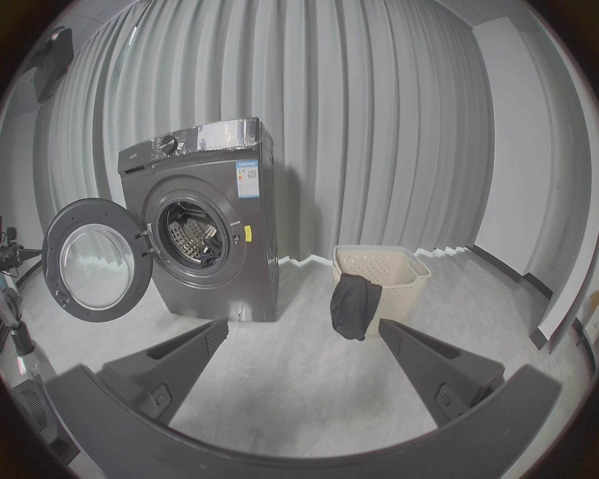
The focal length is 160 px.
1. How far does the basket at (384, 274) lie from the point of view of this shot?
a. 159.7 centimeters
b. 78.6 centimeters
b.
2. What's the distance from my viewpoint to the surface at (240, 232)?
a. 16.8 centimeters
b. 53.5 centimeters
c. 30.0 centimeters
b.
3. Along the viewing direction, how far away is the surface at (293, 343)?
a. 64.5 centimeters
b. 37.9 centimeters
a.
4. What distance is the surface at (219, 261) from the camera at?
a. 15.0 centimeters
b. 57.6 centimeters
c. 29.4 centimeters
b.
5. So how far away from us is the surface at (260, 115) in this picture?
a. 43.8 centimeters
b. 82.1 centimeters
b.
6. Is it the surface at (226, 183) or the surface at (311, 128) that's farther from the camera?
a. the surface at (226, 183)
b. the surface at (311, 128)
b.
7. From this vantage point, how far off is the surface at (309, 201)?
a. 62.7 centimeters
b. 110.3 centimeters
b.
